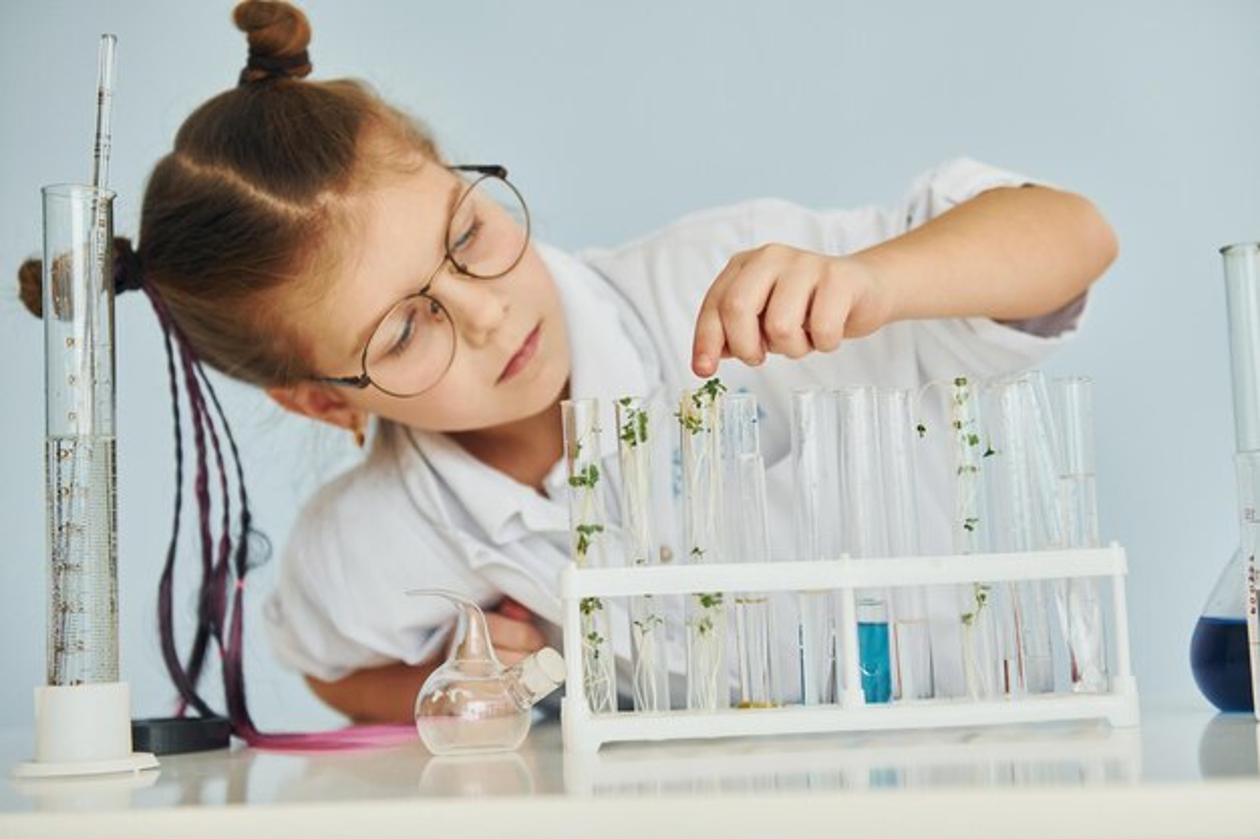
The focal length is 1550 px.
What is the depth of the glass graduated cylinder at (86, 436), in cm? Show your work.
Endpoints: (76, 184), (83, 685)
Physical size ≈ 30.5 cm
Apparent size = √((83 − 76)² + (685 − 184)²) = 501 px
Depth = focal length × physical size / apparent size = 1550 × 30.5 / 501 = 94.4 cm
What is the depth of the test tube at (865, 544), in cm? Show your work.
Endpoints: (855, 387), (875, 703)
Physical size ≈ 18.6 cm
Apparent size = √((875 − 855)² + (703 − 387)²) = 317 px
Depth = focal length × physical size / apparent size = 1550 × 18.6 / 317 = 90.9 cm
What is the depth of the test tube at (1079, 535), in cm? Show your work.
Endpoints: (1071, 377), (1091, 691)
Physical size ≈ 18.5 cm
Apparent size = √((1091 − 1071)² + (691 − 377)²) = 315 px
Depth = focal length × physical size / apparent size = 1550 × 18.5 / 315 = 91.0 cm
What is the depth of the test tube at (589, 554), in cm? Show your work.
Endpoints: (579, 399), (605, 713)
Physical size ≈ 18.8 cm
Apparent size = √((605 − 579)² + (713 − 399)²) = 315 px
Depth = focal length × physical size / apparent size = 1550 × 18.8 / 315 = 92.5 cm
